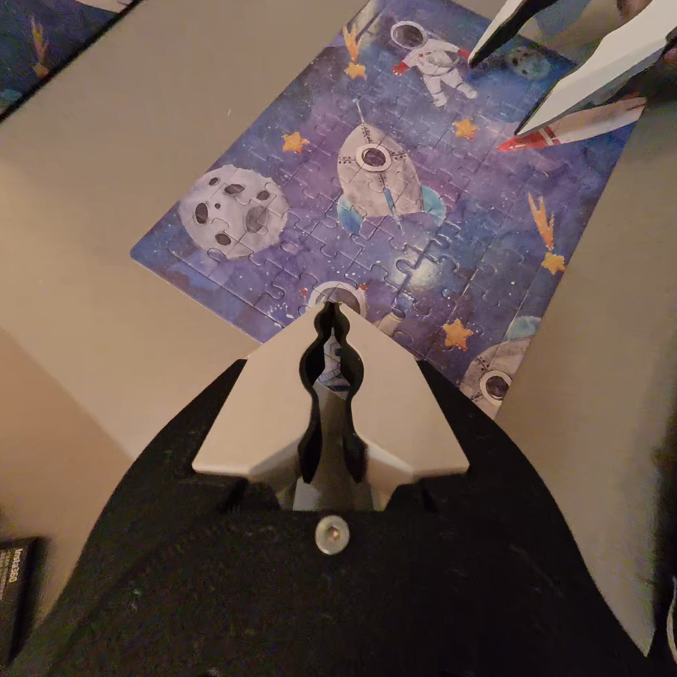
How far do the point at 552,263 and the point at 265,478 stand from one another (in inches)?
7.79

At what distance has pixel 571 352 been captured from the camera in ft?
0.53

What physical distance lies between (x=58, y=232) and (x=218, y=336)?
0.367 ft

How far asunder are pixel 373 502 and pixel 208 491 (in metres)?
0.10

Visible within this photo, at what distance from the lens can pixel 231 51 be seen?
0.20 meters

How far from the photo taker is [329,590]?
0.04m

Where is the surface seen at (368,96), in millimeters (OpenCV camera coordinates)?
(21, -166, 198)

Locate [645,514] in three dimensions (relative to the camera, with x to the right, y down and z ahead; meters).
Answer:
(0.153, 0.087, 0.144)

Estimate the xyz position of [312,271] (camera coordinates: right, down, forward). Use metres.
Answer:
(-0.015, -0.038, 0.165)

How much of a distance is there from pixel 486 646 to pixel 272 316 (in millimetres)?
142

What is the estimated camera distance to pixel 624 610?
13.4 centimetres

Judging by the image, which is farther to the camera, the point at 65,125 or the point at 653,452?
the point at 65,125

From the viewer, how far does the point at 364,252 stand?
170 mm

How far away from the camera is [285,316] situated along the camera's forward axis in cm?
15.8

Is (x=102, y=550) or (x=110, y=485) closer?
(x=102, y=550)

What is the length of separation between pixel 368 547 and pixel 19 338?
199 mm

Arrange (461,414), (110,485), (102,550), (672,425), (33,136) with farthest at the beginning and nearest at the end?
(33,136) > (672,425) > (110,485) > (461,414) > (102,550)

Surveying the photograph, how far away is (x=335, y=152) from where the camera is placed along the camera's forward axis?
0.18 m

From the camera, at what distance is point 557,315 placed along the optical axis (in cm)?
16.7

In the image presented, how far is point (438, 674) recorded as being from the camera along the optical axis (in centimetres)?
3.7

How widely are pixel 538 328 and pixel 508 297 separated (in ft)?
0.08

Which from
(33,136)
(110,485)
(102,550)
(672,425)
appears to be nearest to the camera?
(102,550)

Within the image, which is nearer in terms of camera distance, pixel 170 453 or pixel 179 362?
pixel 170 453
